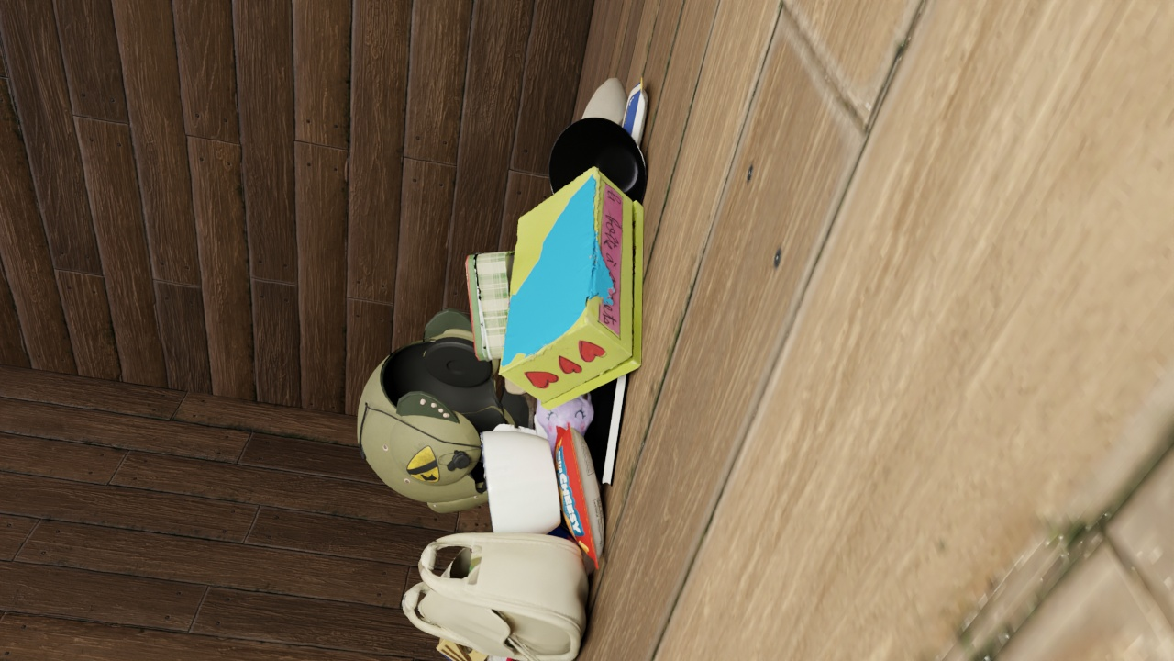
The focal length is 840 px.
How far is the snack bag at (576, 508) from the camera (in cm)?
82.0
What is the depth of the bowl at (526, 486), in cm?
81.8
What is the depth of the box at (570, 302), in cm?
83.4
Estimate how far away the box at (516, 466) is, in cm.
98.2
